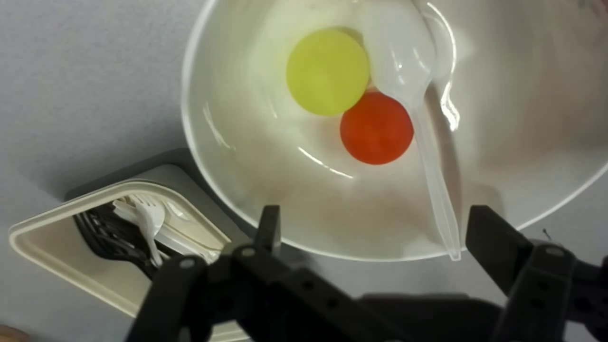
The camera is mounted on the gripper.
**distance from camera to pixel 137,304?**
327 millimeters

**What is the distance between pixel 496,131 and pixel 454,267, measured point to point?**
205 millimeters

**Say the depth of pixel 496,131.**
193 millimeters

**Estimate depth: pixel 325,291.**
90 millimeters

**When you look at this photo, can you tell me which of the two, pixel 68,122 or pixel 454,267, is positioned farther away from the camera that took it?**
Pixel 454,267

